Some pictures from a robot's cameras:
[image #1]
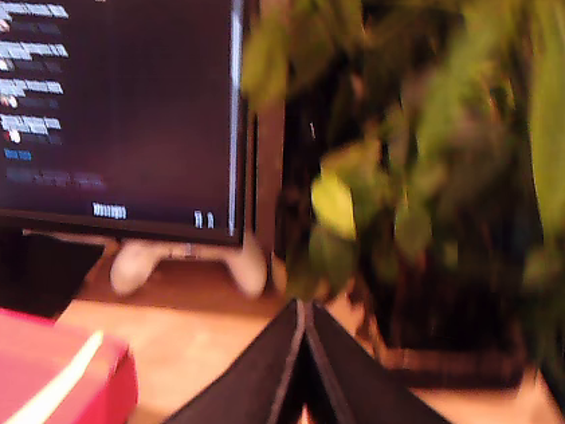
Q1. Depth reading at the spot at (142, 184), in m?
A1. 0.491 m

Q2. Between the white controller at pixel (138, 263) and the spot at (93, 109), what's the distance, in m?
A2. 0.200 m

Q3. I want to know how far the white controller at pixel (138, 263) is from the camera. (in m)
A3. 0.623 m

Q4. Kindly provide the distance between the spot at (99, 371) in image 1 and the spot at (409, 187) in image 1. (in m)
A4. 0.239 m

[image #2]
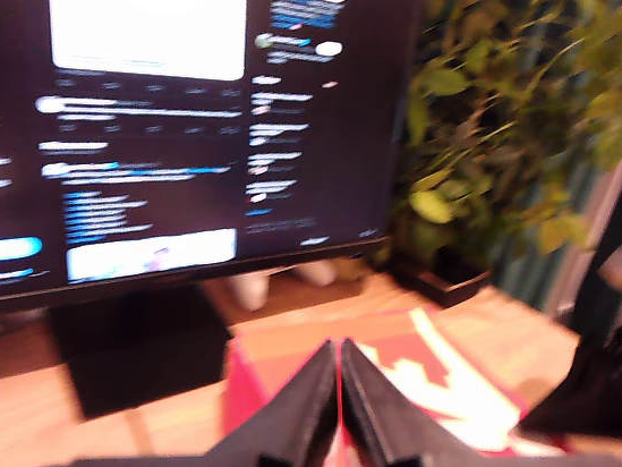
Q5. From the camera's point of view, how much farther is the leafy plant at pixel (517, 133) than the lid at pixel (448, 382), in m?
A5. 0.283 m

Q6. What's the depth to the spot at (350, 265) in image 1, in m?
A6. 0.487 m

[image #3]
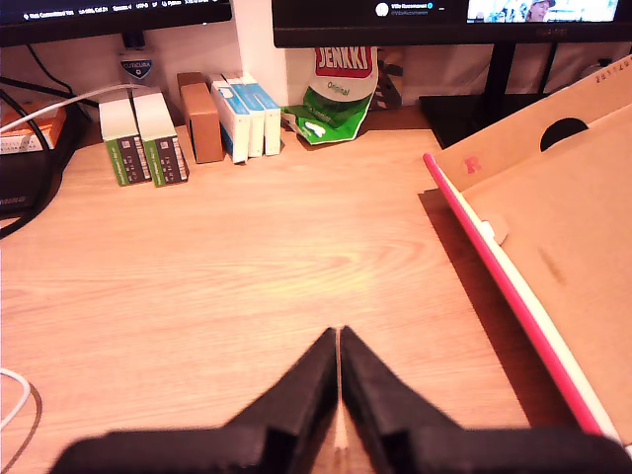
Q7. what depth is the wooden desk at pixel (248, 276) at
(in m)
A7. 0.338 m

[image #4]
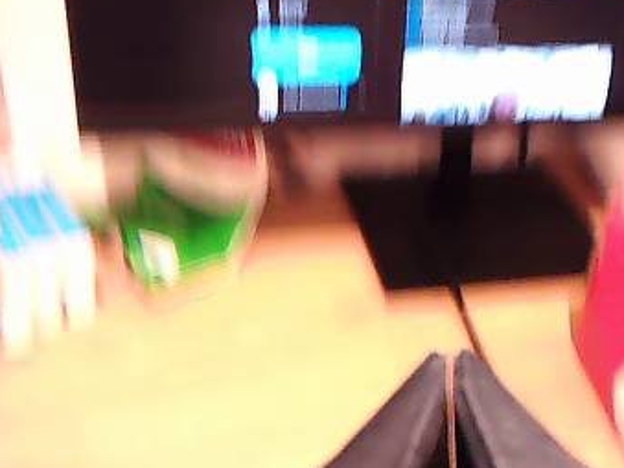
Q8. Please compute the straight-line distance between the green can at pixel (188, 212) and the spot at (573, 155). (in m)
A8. 0.355 m

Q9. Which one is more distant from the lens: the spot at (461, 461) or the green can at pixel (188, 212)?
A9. the green can at pixel (188, 212)

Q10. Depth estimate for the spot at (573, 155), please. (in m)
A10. 0.739 m

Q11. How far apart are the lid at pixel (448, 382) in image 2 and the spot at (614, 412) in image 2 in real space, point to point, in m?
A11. 0.127 m

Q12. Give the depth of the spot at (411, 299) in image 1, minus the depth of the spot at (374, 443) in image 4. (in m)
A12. 0.451 m

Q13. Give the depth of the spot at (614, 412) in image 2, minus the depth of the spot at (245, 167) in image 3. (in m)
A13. -0.121 m

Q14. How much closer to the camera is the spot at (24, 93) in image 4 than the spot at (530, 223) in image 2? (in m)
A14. 0.181 m

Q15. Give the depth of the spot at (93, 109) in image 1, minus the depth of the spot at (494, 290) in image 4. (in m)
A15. -0.100 m

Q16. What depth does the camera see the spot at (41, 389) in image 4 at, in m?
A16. 0.491 m

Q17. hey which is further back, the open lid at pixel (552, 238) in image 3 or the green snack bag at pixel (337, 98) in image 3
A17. the green snack bag

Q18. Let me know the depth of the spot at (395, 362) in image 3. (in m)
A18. 0.273 m

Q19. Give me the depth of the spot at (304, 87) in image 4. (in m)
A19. 0.507 m

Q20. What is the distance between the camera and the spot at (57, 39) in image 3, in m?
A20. 0.423 m

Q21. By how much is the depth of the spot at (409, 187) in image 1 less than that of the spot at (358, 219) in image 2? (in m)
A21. 0.173 m

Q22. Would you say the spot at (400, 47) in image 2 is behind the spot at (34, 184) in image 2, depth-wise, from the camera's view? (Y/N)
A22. Y

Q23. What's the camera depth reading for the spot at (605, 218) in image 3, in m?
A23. 0.291 m

